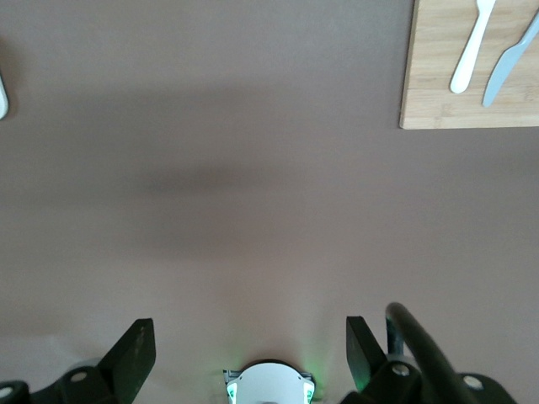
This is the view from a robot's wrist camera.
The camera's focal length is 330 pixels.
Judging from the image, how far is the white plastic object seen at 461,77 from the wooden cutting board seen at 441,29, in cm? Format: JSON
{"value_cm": 7}

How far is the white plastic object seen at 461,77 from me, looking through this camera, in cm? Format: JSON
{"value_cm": 43}

